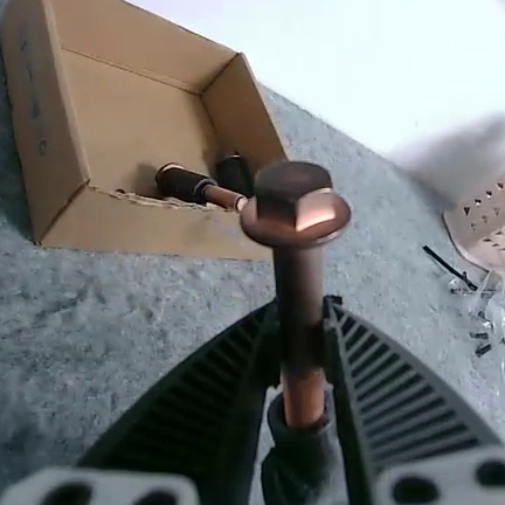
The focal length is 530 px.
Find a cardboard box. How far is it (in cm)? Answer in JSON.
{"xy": [122, 94], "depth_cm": 34.5}
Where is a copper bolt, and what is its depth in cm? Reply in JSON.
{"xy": [296, 214], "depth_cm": 10.6}
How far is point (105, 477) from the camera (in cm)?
7.5
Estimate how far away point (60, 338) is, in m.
0.23
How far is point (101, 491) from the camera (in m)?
0.07
